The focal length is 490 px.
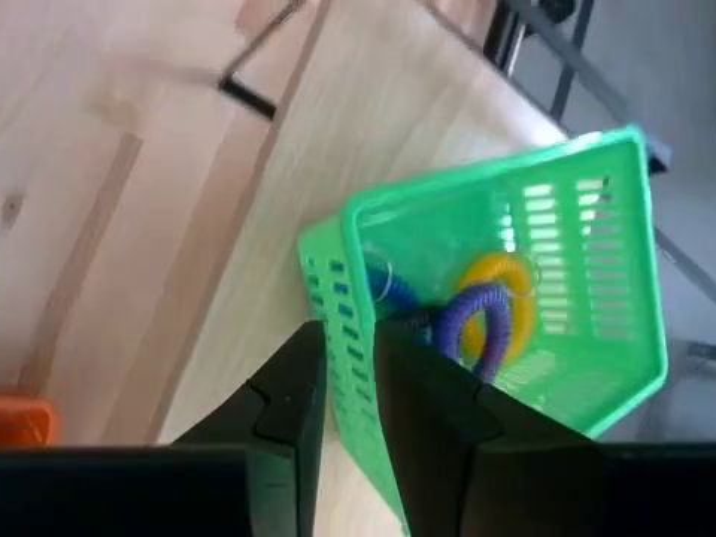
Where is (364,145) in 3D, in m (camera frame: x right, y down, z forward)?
(0.002, -0.050, 0.200)

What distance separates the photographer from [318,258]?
166 mm

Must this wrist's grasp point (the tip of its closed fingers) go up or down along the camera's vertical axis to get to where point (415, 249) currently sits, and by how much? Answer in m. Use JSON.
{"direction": "up", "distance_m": 0.027}

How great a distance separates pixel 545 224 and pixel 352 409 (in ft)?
0.441

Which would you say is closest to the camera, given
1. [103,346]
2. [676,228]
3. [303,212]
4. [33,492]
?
[33,492]

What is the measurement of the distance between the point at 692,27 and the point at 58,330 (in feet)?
9.896

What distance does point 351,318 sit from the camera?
0.496 feet

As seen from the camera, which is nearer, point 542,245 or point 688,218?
point 542,245

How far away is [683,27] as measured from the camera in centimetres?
237.8

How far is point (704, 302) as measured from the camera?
261.9cm

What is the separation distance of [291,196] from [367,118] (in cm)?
4.8

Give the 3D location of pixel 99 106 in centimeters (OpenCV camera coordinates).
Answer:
(-15.1, -9.4, 26.8)

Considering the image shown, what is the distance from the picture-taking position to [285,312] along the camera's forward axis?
18.1cm

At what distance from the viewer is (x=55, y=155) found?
256mm

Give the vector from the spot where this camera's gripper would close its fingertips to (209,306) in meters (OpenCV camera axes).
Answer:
(-0.052, -0.005, 0.056)

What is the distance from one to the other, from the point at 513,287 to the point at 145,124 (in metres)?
0.229

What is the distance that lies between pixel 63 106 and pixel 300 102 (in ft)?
0.541

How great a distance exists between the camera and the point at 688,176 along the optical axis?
8.051 ft

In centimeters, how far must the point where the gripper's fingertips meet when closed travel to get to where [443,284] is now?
11.8

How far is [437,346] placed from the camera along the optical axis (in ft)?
0.619

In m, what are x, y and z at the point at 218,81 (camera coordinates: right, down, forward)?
(-0.091, -0.122, 0.309)

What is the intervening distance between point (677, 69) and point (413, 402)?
2868 mm

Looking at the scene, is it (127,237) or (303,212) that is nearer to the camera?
(303,212)

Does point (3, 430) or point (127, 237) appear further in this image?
point (127, 237)

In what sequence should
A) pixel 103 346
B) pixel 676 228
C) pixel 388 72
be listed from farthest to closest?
pixel 676 228, pixel 103 346, pixel 388 72

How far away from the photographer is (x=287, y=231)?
0.181 metres

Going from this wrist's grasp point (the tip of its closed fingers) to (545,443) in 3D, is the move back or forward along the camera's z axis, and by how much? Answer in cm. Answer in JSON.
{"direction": "back", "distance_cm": 5.0}
